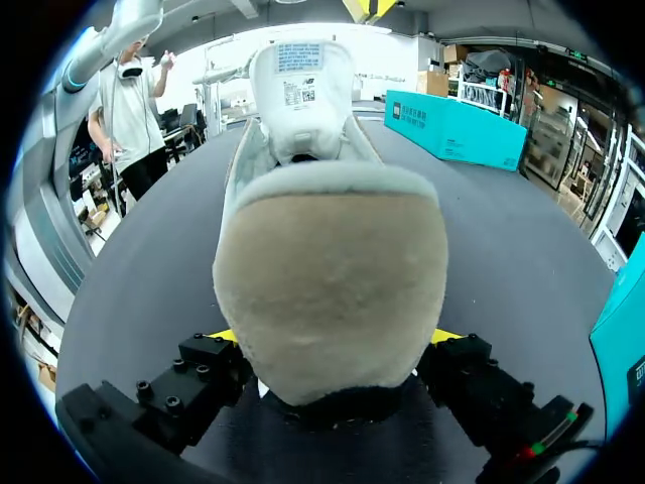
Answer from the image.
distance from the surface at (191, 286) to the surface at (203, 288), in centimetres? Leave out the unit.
1.4
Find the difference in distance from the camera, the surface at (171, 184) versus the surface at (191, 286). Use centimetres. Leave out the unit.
18.1
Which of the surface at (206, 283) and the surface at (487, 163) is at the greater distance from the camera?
surface at (487, 163)
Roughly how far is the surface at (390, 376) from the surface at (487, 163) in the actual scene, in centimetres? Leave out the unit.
55.6
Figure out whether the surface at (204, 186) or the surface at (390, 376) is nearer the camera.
surface at (390, 376)
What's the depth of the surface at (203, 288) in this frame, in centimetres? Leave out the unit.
15.1
